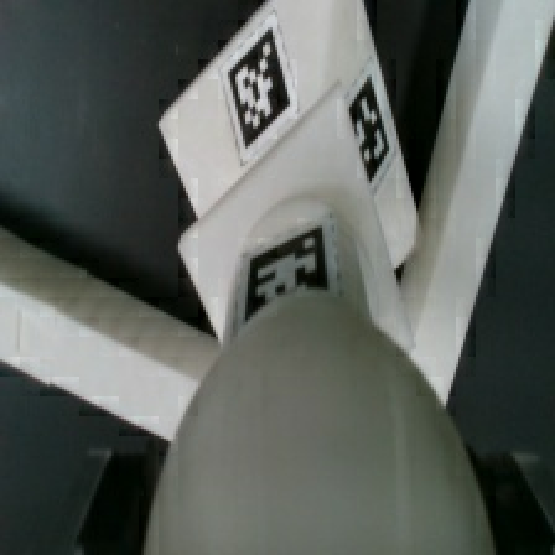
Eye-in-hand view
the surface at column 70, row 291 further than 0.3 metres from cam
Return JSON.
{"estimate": false}

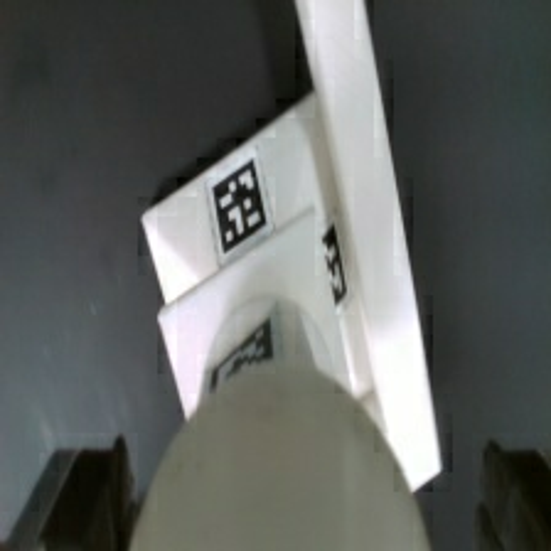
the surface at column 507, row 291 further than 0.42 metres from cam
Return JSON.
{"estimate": false}

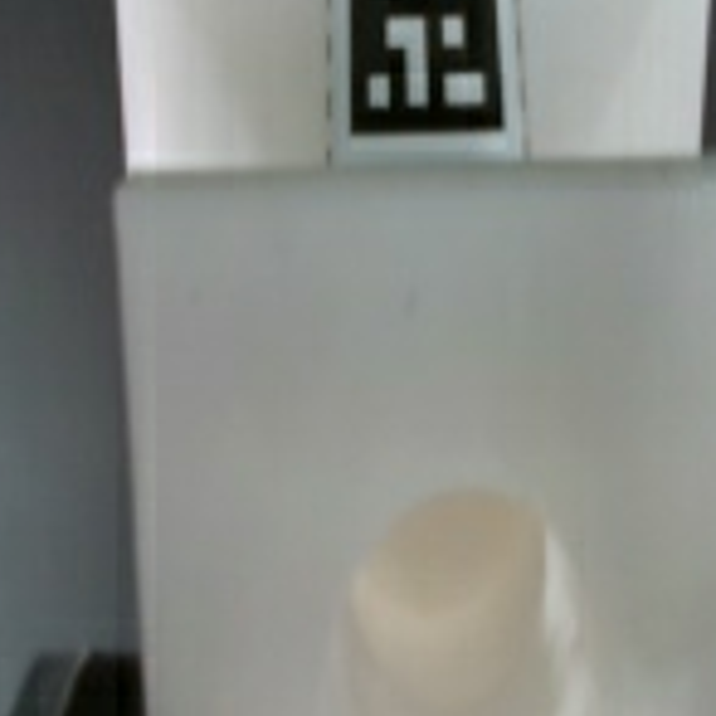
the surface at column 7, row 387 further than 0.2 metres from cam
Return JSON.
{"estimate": false}

